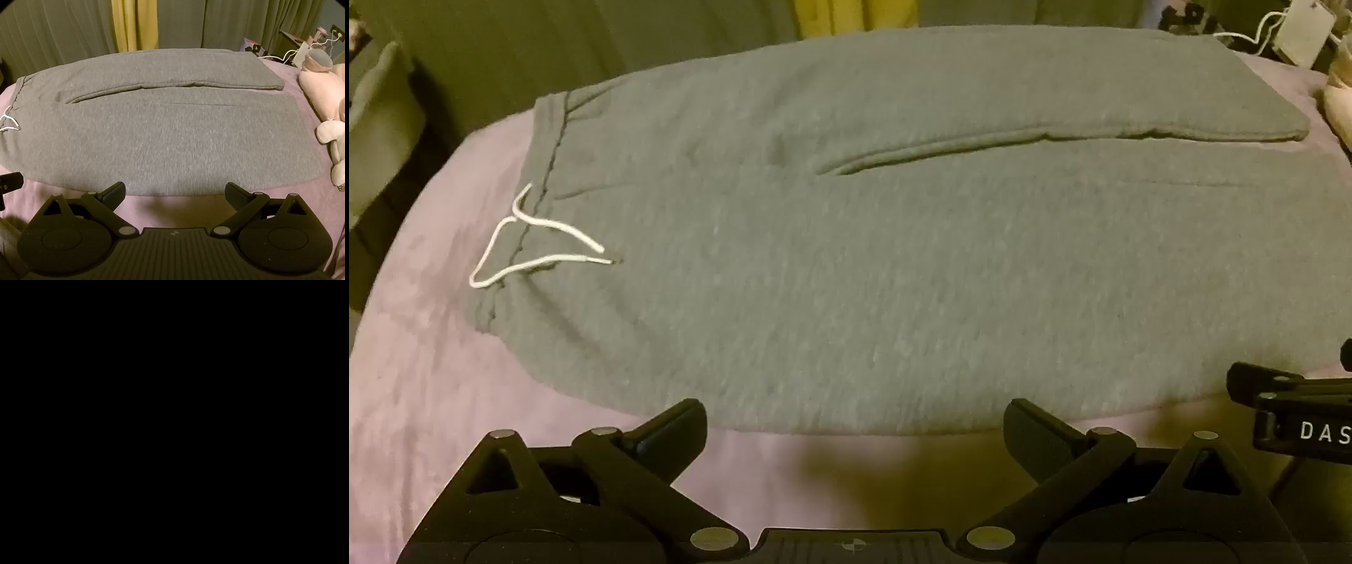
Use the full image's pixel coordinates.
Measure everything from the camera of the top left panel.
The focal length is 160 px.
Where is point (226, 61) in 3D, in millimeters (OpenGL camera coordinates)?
(156, 278, -426)

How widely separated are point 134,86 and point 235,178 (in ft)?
1.05

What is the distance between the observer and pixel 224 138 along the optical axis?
1.061 feet

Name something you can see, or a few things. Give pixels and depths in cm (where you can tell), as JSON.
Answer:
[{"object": "cream plush toy", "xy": [332, 146]}, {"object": "pink plush toy", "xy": [321, 90]}, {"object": "yellow strip", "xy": [136, 24], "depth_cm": 83.8}]

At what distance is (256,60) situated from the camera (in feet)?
1.37

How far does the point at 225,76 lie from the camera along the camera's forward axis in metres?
0.39

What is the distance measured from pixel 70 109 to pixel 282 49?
54.75 inches

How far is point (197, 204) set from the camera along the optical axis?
0.27 m

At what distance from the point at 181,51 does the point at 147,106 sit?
255mm

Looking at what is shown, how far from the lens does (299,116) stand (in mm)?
328

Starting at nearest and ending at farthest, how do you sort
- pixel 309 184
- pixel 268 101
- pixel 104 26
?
1. pixel 309 184
2. pixel 268 101
3. pixel 104 26

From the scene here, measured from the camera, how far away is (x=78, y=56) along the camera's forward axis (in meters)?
0.94

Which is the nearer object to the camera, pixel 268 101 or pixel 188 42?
pixel 268 101

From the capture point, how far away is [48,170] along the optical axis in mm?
275

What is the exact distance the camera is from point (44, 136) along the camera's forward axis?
31.0 centimetres

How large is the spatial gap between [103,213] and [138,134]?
0.914 feet

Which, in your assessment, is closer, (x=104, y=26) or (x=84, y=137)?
(x=84, y=137)

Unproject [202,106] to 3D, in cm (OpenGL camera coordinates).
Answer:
(6.1, 10.3, -35.8)
